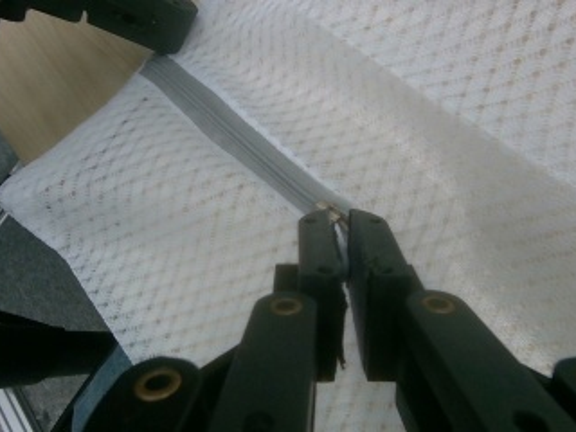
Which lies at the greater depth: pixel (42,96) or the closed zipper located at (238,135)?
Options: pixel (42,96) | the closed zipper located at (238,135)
pixel (42,96)
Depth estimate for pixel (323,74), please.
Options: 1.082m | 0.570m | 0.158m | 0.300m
0.158m
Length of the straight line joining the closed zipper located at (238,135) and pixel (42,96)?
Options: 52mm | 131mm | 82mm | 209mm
131mm
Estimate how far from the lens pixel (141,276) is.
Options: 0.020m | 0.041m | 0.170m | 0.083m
0.170m
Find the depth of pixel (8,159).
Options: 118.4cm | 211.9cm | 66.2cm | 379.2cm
118.4cm
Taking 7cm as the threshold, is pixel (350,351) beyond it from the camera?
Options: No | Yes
Yes
